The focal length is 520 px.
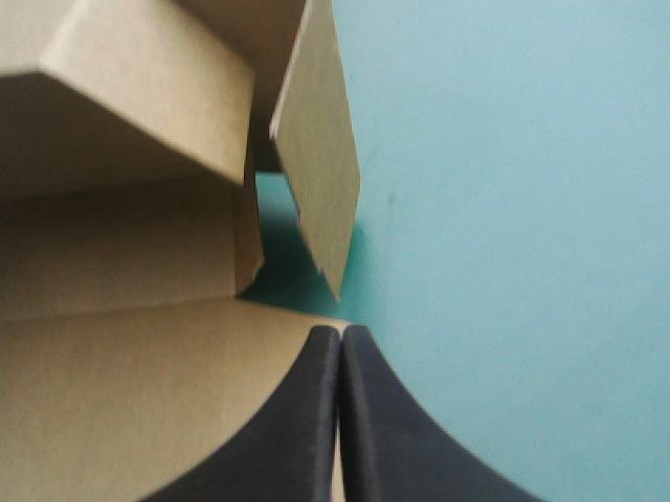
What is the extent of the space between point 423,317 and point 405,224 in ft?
0.257

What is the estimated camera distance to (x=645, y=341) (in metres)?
0.344

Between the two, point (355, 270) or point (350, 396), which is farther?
point (355, 270)

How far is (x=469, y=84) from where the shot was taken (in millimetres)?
480

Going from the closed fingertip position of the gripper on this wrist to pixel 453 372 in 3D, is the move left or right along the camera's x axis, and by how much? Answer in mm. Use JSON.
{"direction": "right", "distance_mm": 79}

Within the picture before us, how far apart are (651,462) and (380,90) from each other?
35.4 cm

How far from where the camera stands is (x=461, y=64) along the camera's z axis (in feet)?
1.622

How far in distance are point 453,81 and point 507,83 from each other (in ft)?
0.156

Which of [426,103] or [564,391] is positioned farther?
[426,103]

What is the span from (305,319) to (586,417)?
192 millimetres

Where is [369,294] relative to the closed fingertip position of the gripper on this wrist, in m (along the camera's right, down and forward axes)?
(0.024, 0.018, 0.259)

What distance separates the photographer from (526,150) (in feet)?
1.424

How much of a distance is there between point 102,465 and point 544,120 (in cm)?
42.6

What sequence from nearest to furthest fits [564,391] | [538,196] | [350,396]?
[350,396]
[564,391]
[538,196]

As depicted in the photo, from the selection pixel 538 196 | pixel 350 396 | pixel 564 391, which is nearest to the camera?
pixel 350 396

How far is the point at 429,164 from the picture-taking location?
43.7 cm

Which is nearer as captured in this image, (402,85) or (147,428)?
(147,428)

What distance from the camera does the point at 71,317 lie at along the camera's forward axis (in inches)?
15.53

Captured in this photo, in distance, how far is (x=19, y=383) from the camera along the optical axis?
1.219 feet

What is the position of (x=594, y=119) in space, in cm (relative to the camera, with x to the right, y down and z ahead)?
(22.0, -9.1, 44.2)

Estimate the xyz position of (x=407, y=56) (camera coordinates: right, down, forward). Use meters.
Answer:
(0.072, -0.166, 0.508)

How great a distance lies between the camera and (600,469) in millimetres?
310

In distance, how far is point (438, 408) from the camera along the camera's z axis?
336 millimetres

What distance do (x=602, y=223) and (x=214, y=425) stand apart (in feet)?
1.030

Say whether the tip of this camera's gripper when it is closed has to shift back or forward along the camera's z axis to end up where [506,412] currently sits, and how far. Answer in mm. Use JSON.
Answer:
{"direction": "forward", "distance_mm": 208}

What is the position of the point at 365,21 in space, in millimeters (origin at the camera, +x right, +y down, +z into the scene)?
(33, -214, 543)

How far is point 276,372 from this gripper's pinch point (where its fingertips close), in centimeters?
24.7
